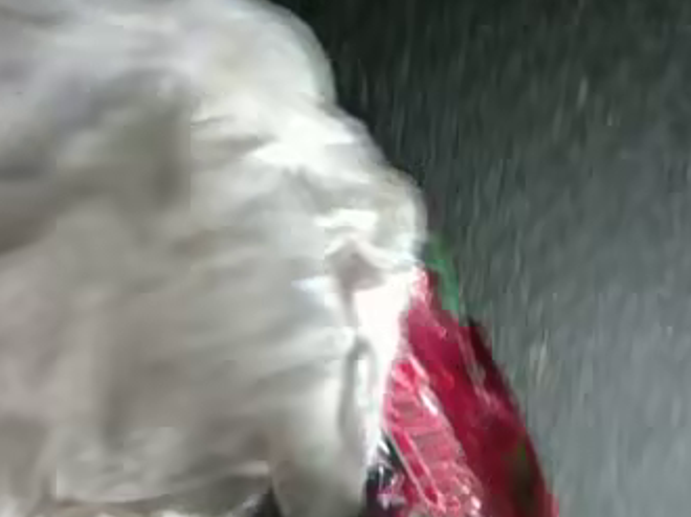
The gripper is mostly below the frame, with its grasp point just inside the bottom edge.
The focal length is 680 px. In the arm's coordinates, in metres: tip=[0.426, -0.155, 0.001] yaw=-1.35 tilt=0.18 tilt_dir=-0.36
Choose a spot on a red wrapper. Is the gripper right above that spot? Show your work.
Red wrapper: at (461, 490)
Going straight down, the gripper lands at: (319, 510)
Error right in the image ≈ 0.020 m
Error up in the image ≈ 0.002 m
Image right, in the arm's axes = (cos(yaw), sin(yaw)) = (cos(-1.35), sin(-1.35)) = (0.219, -0.976)
Image up, in the arm's axes = (-sin(yaw), cos(yaw)) = (0.976, 0.219)
Move = error right × image right + error up × image up = 0.020 × (0.219, -0.976) + 0.002 × (0.976, 0.219) = (0.006, -0.019) m
Target = tip + move = (0.426, -0.155) + (0.006, -0.019) = (0.432, -0.174) m
Distance to move = √(0.006² + (-0.019)²) = 0.01992 m
Lined up (within 0.02 m)? 0.01992 < 0.02, so yes
